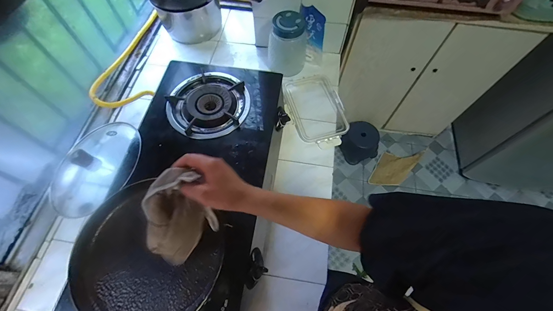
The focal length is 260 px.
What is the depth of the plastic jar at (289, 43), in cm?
79.3
